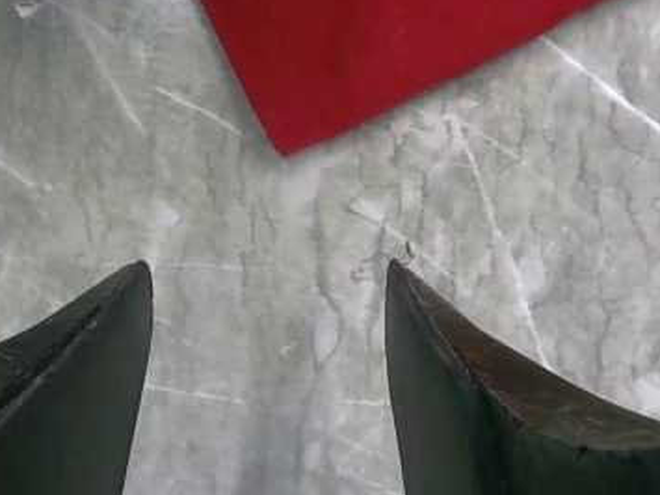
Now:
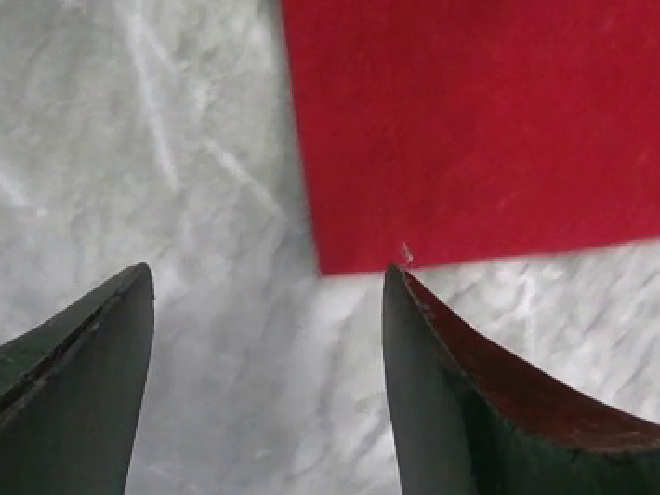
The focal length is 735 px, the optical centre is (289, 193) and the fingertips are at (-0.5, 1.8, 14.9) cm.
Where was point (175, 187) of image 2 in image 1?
[143, 132]
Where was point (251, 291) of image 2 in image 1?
[230, 201]
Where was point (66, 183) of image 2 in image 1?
[60, 158]
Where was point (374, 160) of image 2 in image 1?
[287, 54]
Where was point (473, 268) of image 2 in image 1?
[399, 118]
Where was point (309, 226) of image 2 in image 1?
[257, 126]
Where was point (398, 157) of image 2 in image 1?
[304, 44]
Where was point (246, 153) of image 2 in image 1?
[189, 86]
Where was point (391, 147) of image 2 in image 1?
[297, 34]
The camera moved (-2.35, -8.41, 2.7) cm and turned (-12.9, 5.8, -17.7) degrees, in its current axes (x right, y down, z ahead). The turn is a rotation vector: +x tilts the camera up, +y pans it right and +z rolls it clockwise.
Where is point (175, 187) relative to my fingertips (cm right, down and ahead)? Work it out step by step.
Same point in image 1: (143, 132)
Lens distortion: small
Corrected for the turn = (143, 132) rotated by (12.9, -5.8, 17.7) degrees = (109, -100)
Disparity in y = -100 − 187 = -287 px
Pixels from centre = -100 − 193 = -293 px
Depth = (focal length × move down − pixels from centre × move ahead) ÷ disparity = (735 × (-8.41) − (-293) × 2.7) ÷ (-287) = (-6181.35 − (-791.1)) ÷ (-287) = -5390.25 ÷ (-287) = 18.8 cm
Right of the camera = (x − centre x) × depth ÷ focal length = (175 − 289) × 18.8 ÷ 735 = -2.9 cm
Down from the camera = (y − centre y) × depth ÷ focal length = (187 − 193) × 18.8 ÷ 735 = -0.2 cm
Offset = (right, down, depth) − fingertips = (-2.9, -0.2, 18.8) − (-0.5, 1.8, 14.9) = (-2.4, -2.0, 3.9) cm
If I closed now, would that point be between the fingertips? no
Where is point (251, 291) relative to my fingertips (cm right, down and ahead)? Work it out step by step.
Same point in image 1: (230, 201)
Lens distortion: small
Corrected for the turn = (230, 201) rotated by (12.9, -5.8, 17.7) degrees = (179, 3)
Disparity in y = 3 − 291 = -288 px
Pixels from centre = 3 − 193 = -190 px
Depth = (focal length × move down − pixels from centre × move ahead) ÷ disparity = (735 × (-8.41) − (-190) × 2.7) ÷ (-288) = (-6181.35 − (-513)) ÷ (-288) = -5668.35 ÷ (-288) = 19.7 cm
Right of the camera = (x − centre x) × depth ÷ focal length = (251 − 289) × 19.7 ÷ 735 = -1.0 cm
Down from the camera = (y − centre y) × depth ÷ focal length = (291 − 193) × 19.7 ÷ 735 = 2.6 cm
Offset = (right, down, depth) − fingertips = (-1.0, 2.6, 19.7) − (-0.5, 1.8, 14.9) = (-0.5, 0.8, 4.8) cm
If I closed now, would that point be between the fingertips? no
